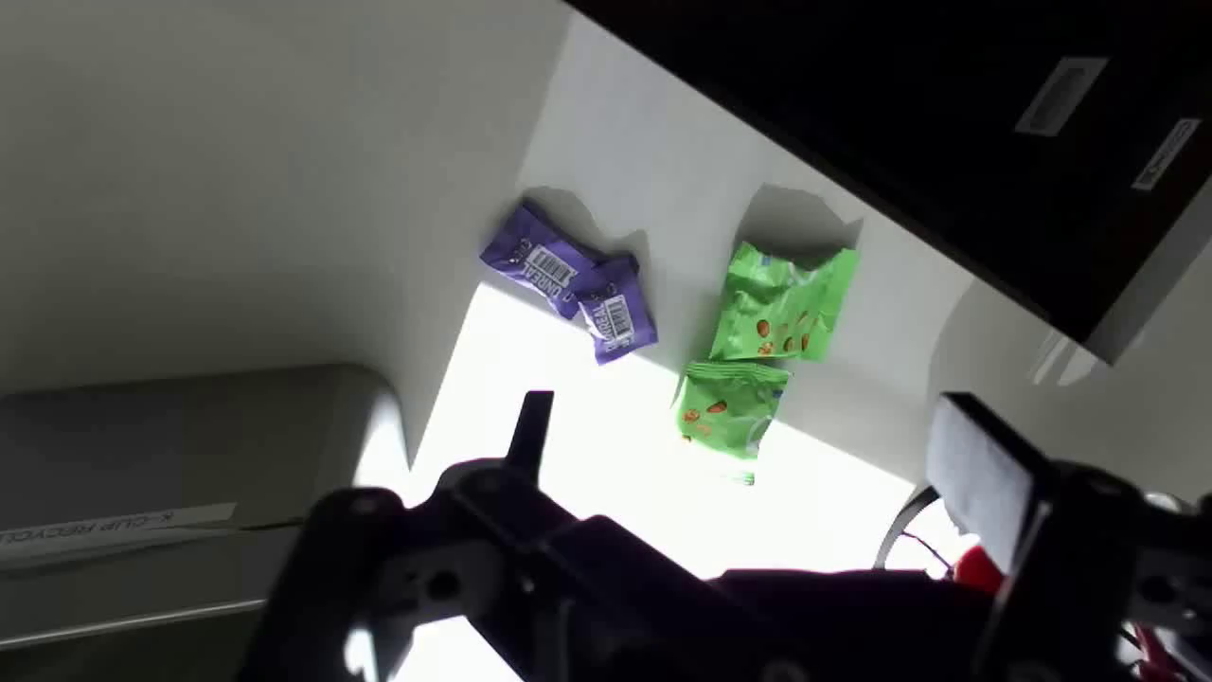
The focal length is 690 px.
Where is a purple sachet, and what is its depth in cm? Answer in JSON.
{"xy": [532, 254], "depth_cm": 43.2}
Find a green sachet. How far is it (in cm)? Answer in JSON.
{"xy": [784, 299], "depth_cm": 47.3}
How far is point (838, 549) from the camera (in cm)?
61.7
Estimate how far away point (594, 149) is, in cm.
42.9
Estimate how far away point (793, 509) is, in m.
0.587
